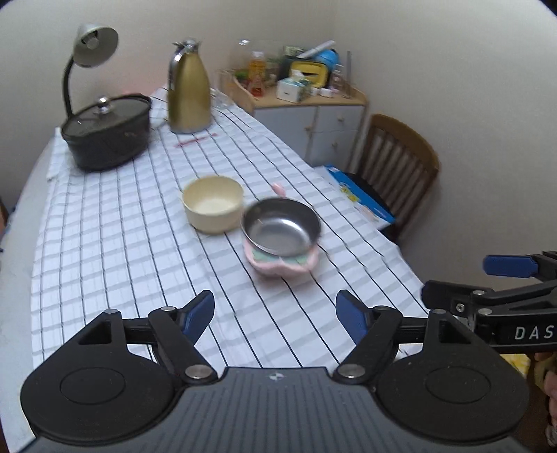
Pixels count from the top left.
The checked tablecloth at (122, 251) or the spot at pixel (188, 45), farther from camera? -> spot at pixel (188, 45)
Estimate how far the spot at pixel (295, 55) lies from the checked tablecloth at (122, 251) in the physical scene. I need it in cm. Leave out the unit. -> 115.0
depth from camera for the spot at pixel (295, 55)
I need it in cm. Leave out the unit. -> 104.0
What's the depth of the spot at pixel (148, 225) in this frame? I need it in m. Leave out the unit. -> 0.449
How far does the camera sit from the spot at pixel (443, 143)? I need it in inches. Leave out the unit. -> 31.8
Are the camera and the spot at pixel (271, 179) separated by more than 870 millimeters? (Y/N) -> N
